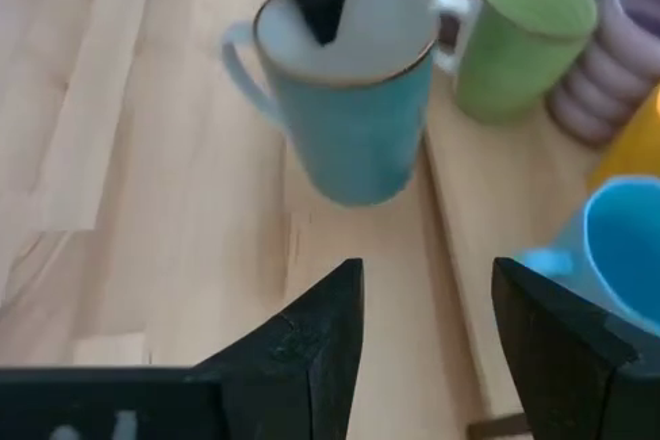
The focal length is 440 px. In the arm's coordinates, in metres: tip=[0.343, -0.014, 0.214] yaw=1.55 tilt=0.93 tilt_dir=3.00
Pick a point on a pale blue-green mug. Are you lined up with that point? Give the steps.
Pale blue-green mug: at (348, 102)
Going straight down, the gripper lands at: (355, 397)
Error right in the image: about -0.022 m
Error up in the image: about 0.117 m
Image right, in the arm's axes = (cos(yaw), sin(yaw)) = (cos(1.55), sin(1.55)) = (0.021, 1.000)
Image up, in the arm's axes = (-sin(yaw), cos(yaw)) = (-1.000, 0.021)
Move = error right * image right + error up * image up = -0.022 * (0.021, 1.000) + 0.117 * (-1.000, 0.021) = (-0.117, -0.020) m
Goal = tip + move = (0.343, -0.014) + (-0.117, -0.020) = (0.226, -0.034) m
Length of the move = sqrt((-0.117)^2 + (-0.020)^2) = 0.119 m
Lined up (within 0.02 m)? 0.119 >= 0.02, so no
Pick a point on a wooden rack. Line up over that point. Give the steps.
Wooden rack: at (483, 210)
Going straight down, the gripper lands at: (355, 397)
Error right in the image: about 0.086 m
Error up in the image: about 0.124 m
Image right, in the arm's axes = (cos(yaw), sin(yaw)) = (cos(1.55), sin(1.55)) = (0.021, 1.000)
Image up, in the arm's axes = (-sin(yaw), cos(yaw)) = (-1.000, 0.021)
Move = error right * image right + error up * image up = 0.086 * (0.021, 1.000) + 0.124 * (-1.000, 0.021) = (-0.122, 0.089) m
Goal = tip + move = (0.343, -0.014) + (-0.122, 0.089) = (0.221, 0.075) m
Length of the move = sqrt((-0.122)^2 + 0.089^2) = 0.151 m
Already lined up (within 0.02 m)? 0.151 >= 0.02, so no
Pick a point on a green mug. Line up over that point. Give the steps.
Green mug: at (524, 41)
Going straight down, the gripper lands at: (355, 397)
Error right in the image: about 0.088 m
Error up in the image: about 0.195 m
Image right, in the arm's axes = (cos(yaw), sin(yaw)) = (cos(1.55), sin(1.55)) = (0.021, 1.000)
Image up, in the arm's axes = (-sin(yaw), cos(yaw)) = (-1.000, 0.021)
Move = error right * image right + error up * image up = 0.088 * (0.021, 1.000) + 0.195 * (-1.000, 0.021) = (-0.193, 0.092) m
Goal = tip + move = (0.343, -0.014) + (-0.193, 0.092) = (0.150, 0.078) m
Length of the move = sqrt((-0.193)^2 + 0.092^2) = 0.214 m
Already lined up (within 0.02 m)? 0.214 >= 0.02, so no
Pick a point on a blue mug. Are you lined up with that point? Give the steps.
Blue mug: at (659, 257)
Going straight down, the gripper lands at: (355, 397)
Error right in the image: about 0.167 m
Error up in the image: about 0.063 m
Image right, in the arm's axes = (cos(yaw), sin(yaw)) = (cos(1.55), sin(1.55)) = (0.021, 1.000)
Image up, in the arm's axes = (-sin(yaw), cos(yaw)) = (-1.000, 0.021)
Move = error right * image right + error up * image up = 0.167 * (0.021, 1.000) + 0.063 * (-1.000, 0.021) = (-0.059, 0.168) m
Goal = tip + move = (0.343, -0.014) + (-0.059, 0.168) = (0.284, 0.154) m
Length of the move = sqrt((-0.059)^2 + 0.168^2) = 0.178 m
Lined up (within 0.02 m)? 0.178 >= 0.02, so no
